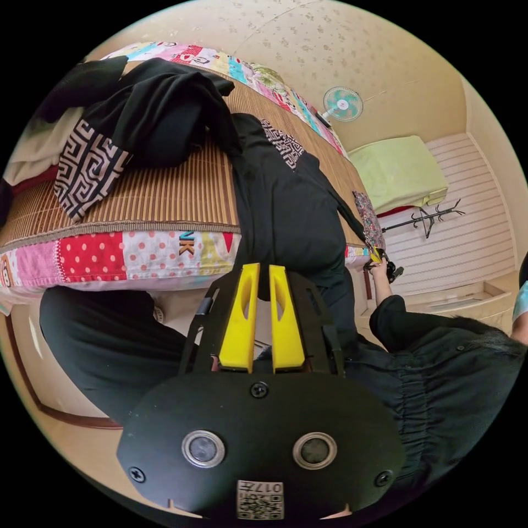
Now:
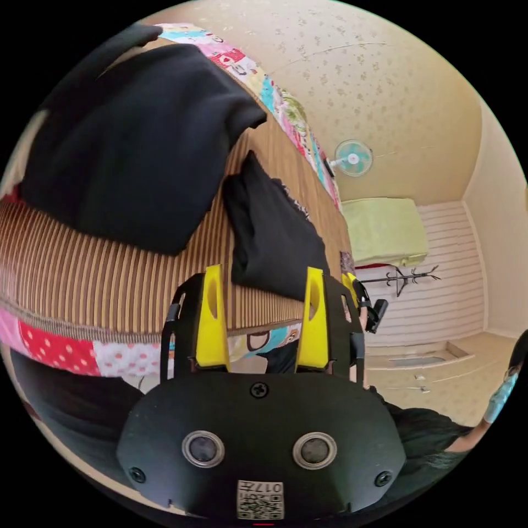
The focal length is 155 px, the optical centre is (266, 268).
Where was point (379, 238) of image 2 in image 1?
[394, 179]
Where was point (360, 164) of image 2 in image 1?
[352, 109]
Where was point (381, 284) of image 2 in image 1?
[408, 227]
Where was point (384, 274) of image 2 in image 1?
[409, 216]
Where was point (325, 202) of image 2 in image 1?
[323, 147]
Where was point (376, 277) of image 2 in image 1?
[402, 221]
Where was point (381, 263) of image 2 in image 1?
[404, 205]
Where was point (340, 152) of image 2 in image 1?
[327, 101]
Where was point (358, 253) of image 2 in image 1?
[377, 199]
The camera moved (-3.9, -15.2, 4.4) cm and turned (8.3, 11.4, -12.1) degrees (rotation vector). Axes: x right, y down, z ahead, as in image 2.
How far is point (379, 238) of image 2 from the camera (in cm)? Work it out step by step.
Same point in image 1: (394, 179)
Lens distortion: too large to triangulate
Estimated depth ≈ 180.2 cm
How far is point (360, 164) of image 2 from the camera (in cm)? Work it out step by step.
Same point in image 1: (352, 109)
Lens distortion: too large to triangulate
Estimated depth ≈ 111.1 cm
